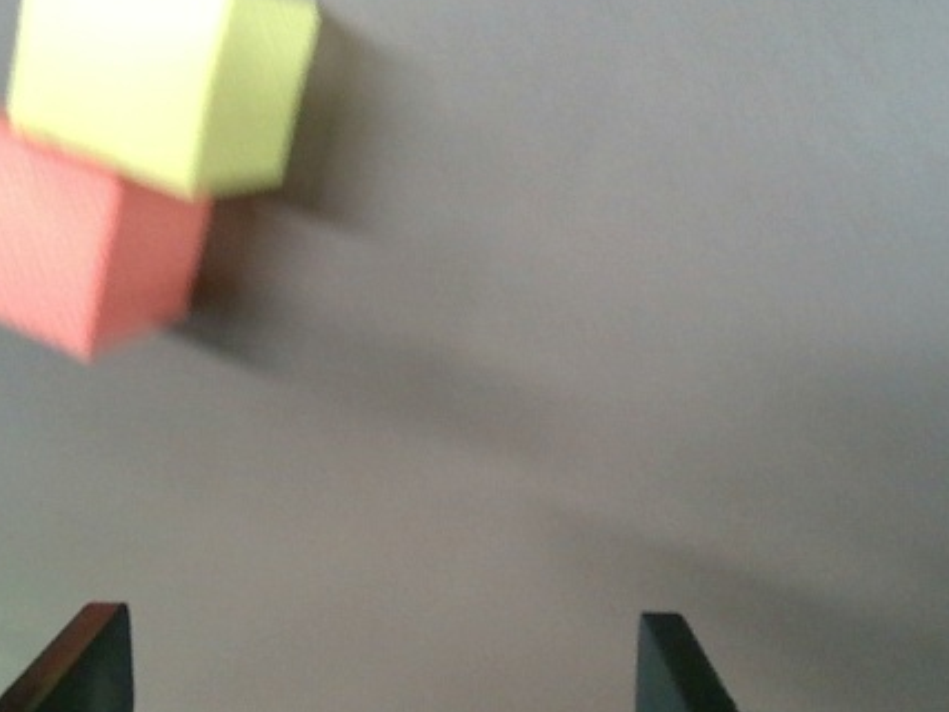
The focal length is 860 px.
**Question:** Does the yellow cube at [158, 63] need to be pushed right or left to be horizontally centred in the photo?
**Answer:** right

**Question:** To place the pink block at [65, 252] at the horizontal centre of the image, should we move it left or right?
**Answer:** right

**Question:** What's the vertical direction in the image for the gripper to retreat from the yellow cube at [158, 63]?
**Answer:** down

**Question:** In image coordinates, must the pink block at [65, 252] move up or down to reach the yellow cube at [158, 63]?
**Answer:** up

